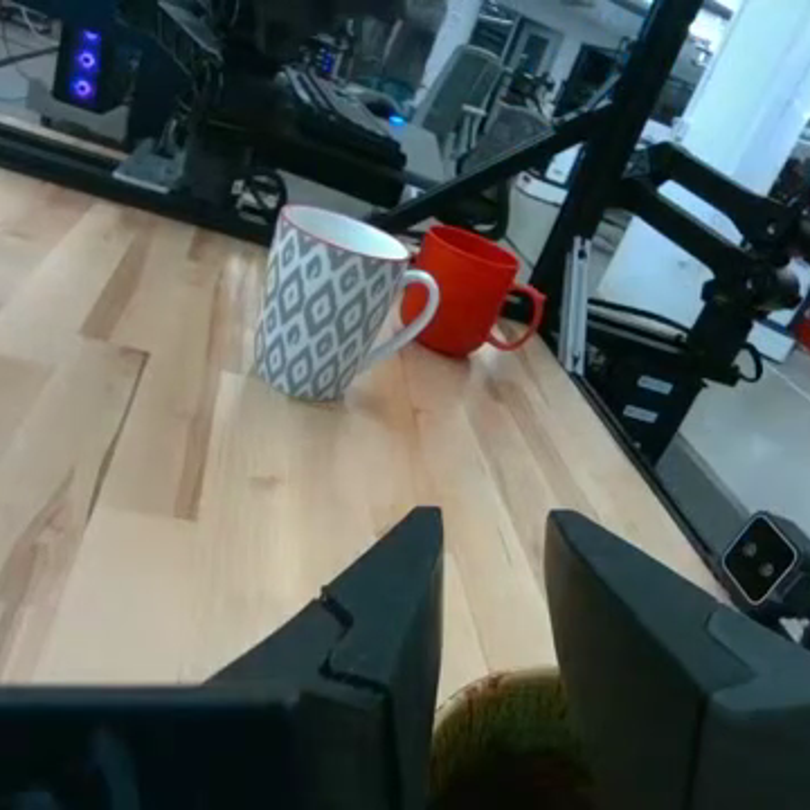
### Tell me which way, left or right, the TCP should go for the mug at (338, 273).
Left.

### How far is it, along the gripper's heading, from the fingertips to the mug at (338, 273), in centimeters?
30.5 cm.

